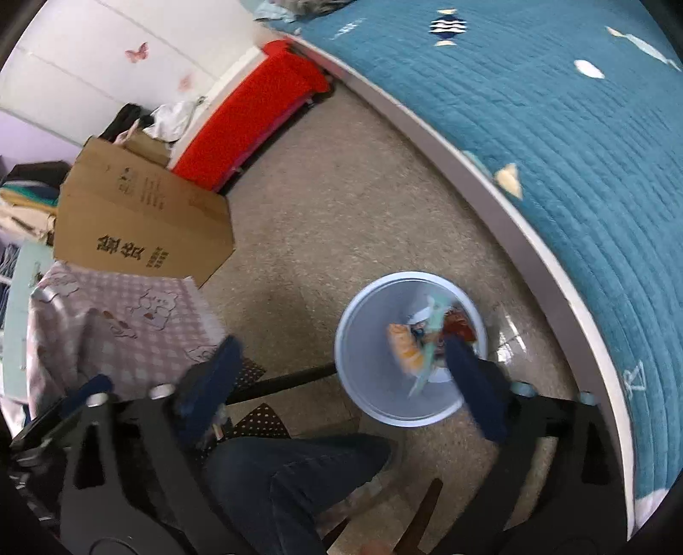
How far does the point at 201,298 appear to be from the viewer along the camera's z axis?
493mm

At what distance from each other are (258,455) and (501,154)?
421 mm

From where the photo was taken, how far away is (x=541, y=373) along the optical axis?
435 mm

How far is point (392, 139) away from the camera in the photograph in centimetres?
81.2

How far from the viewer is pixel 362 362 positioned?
0.479 meters

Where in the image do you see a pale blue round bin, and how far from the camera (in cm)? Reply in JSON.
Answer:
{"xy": [362, 401], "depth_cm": 39.0}

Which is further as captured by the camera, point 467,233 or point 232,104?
point 232,104

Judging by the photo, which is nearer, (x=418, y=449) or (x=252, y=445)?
(x=252, y=445)

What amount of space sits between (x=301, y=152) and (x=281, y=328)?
28.23 inches

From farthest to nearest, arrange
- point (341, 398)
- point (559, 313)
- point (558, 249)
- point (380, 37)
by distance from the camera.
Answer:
point (341, 398), point (380, 37), point (559, 313), point (558, 249)

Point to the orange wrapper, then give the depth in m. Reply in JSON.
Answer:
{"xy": [404, 345], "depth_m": 0.506}

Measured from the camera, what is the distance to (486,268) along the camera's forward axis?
22.53 inches

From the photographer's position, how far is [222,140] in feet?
3.321

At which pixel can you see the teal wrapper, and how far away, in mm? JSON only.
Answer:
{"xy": [431, 337], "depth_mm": 541}

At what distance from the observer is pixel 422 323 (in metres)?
0.579

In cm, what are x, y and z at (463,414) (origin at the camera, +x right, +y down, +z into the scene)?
(28.8, 36.4, 50.8)

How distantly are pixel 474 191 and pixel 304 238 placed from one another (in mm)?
685

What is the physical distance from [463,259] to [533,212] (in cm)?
44.1

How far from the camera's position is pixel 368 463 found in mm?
405

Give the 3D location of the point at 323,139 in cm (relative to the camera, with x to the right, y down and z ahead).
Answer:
(-8.1, -50.3, 99.2)
